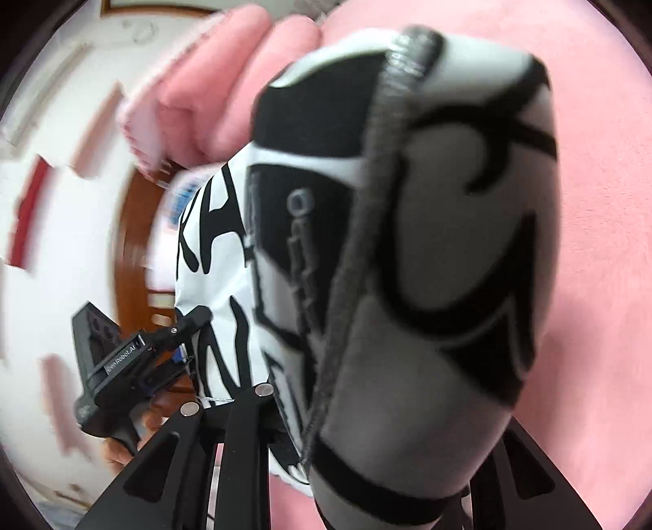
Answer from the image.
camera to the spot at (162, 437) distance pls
5 centimetres
